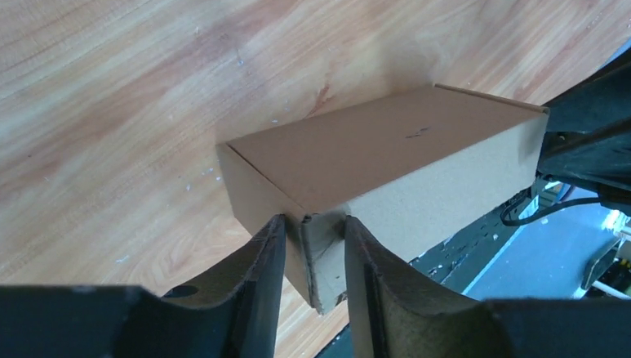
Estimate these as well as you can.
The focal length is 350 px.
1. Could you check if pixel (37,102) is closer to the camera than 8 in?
Yes
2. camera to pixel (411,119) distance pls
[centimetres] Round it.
Roughly 22 cm
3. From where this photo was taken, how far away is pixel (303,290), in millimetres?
Roughly 155 mm
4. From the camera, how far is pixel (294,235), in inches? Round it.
Roughly 6 in
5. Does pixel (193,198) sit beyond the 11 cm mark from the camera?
Yes
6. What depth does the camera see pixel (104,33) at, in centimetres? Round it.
Roughly 16 cm
